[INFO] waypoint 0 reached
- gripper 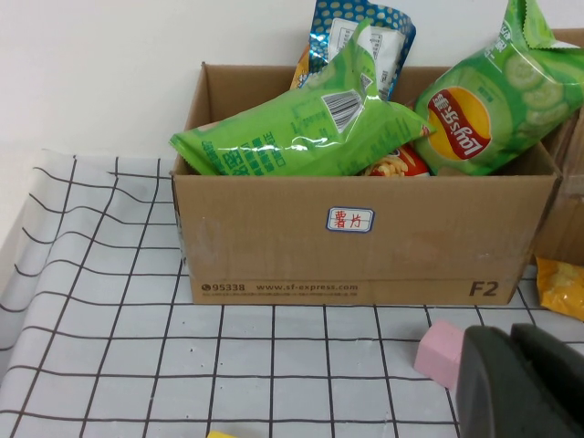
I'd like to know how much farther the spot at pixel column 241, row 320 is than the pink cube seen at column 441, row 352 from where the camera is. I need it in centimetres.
7.0 cm
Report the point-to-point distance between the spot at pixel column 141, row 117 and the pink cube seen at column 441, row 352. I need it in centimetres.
42.5 cm
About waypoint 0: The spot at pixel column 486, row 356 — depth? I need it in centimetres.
9.5 cm
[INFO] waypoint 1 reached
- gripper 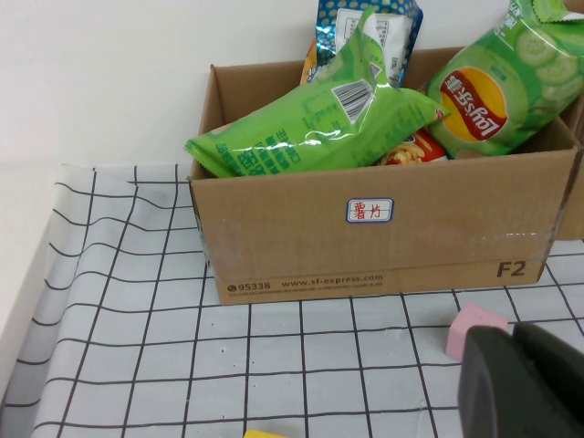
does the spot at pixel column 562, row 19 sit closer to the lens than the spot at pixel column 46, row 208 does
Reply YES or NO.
YES
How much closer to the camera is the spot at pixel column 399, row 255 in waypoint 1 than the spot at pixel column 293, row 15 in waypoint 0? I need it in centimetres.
8.9 cm
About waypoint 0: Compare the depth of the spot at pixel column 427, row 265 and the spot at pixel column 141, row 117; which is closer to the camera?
The spot at pixel column 427, row 265
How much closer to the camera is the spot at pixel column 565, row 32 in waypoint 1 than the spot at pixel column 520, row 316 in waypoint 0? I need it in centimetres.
10.0 cm
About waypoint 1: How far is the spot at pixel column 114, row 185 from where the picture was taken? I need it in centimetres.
66.6 cm
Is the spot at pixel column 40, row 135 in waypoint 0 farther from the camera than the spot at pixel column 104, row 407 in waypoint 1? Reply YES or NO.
YES
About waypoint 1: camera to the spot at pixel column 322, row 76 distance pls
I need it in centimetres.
47.4 cm
